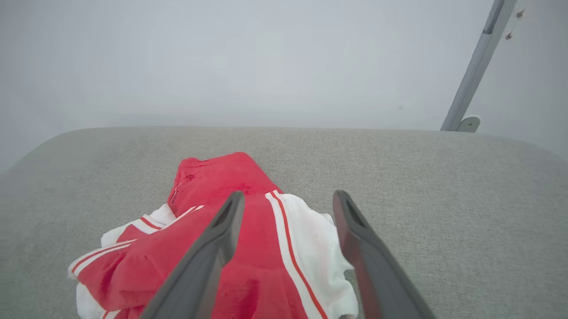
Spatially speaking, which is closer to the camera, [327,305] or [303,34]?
[327,305]

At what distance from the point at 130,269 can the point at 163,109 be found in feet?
1.70

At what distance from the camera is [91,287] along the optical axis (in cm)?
17.9

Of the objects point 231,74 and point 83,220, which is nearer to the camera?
point 83,220

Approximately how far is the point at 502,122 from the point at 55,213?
0.96 meters

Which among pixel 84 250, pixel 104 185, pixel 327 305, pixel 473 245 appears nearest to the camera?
pixel 327 305

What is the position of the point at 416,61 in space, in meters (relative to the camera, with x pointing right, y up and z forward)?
(0.265, 0.193, 0.431)

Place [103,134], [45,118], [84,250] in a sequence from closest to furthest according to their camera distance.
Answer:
[84,250], [103,134], [45,118]

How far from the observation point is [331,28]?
411 mm

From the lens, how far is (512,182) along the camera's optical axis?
0.27 meters

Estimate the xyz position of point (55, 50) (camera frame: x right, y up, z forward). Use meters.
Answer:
(-0.554, 0.263, 0.503)

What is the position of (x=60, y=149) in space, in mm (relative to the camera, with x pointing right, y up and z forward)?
(-516, 21, 487)

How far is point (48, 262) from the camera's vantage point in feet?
0.91

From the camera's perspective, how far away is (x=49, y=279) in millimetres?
261

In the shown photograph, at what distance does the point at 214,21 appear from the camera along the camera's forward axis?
0.43 meters

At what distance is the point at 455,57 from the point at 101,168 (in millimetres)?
703

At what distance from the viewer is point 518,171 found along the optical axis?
11.19 inches

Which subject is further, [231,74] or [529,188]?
[231,74]

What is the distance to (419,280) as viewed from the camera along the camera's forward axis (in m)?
0.21

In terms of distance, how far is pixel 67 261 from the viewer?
0.27m

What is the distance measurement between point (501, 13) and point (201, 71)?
61.4 centimetres

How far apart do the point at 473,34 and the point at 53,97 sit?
1040mm
